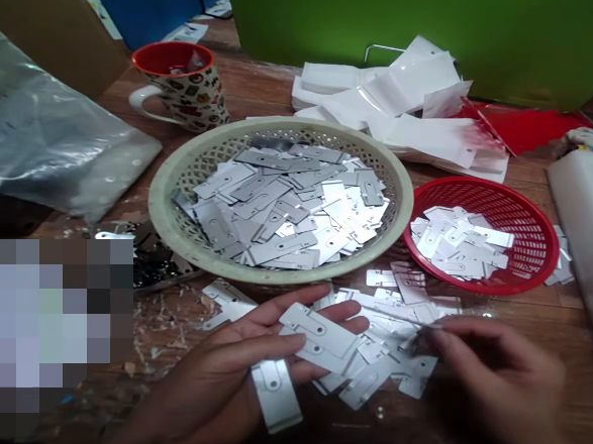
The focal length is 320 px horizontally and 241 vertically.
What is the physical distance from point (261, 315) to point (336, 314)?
58mm

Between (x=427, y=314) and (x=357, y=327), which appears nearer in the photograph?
(x=357, y=327)

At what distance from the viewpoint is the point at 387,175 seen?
327mm

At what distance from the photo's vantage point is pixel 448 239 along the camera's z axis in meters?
0.35

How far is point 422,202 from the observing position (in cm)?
35.6

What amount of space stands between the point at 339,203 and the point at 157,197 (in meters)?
0.16

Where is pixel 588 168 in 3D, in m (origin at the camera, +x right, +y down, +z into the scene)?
(0.383, -0.091, 0.344)

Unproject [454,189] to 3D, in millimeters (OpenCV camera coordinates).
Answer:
(184, -49, 343)

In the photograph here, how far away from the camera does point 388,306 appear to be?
0.32 metres

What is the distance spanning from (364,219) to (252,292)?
147 mm

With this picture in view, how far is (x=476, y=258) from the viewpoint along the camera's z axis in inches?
13.12

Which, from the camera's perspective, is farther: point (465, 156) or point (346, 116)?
point (346, 116)

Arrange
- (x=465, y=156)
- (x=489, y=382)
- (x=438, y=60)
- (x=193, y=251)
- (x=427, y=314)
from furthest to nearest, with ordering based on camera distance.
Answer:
(x=438, y=60) > (x=465, y=156) > (x=427, y=314) > (x=193, y=251) > (x=489, y=382)

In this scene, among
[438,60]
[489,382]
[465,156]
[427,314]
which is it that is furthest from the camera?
[438,60]

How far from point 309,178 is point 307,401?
0.872 feet

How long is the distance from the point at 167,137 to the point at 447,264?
0.41m

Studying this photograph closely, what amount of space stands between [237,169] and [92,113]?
0.565 feet

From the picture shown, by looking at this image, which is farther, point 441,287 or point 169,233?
point 441,287

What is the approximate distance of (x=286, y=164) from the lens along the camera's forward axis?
347 millimetres

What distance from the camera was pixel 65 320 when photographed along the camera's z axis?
354 mm

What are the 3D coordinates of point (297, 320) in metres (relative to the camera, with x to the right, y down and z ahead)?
(0.003, 0.101, 0.266)

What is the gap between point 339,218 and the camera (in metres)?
0.31

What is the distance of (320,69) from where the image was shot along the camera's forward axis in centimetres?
46.3
